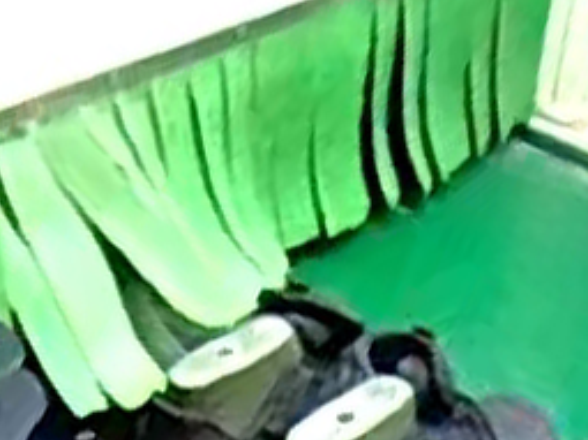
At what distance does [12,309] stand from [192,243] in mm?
185

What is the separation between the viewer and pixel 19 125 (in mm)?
1208

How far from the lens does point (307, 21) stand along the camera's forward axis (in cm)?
141.5

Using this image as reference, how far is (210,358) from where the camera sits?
1.144 metres

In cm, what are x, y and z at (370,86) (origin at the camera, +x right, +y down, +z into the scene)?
(6.6, -11.7, 156.5)

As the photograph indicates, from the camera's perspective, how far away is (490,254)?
1782mm

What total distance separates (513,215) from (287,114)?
395 millimetres

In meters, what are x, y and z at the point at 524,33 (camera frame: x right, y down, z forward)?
(0.223, -0.181, 1.738)

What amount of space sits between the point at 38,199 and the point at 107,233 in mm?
59

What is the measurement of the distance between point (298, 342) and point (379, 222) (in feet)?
1.491

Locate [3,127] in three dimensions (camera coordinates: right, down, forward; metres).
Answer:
(-0.196, -0.062, 1.197)

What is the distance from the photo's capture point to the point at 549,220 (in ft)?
5.677

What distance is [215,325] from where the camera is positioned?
4.117ft

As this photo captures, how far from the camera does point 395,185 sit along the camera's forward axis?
5.292 feet

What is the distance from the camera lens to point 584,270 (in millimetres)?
1771

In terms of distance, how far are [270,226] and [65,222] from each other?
0.276m

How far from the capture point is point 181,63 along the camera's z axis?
1325 mm
